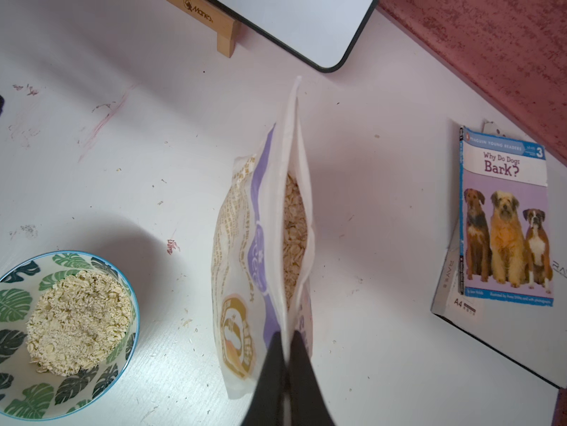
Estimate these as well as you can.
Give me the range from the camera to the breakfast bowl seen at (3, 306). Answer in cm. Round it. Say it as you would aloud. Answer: Twenty centimetres
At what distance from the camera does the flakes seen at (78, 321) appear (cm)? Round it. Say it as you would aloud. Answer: Twenty-one centimetres
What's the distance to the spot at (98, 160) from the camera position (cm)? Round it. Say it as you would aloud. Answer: Twenty-seven centimetres
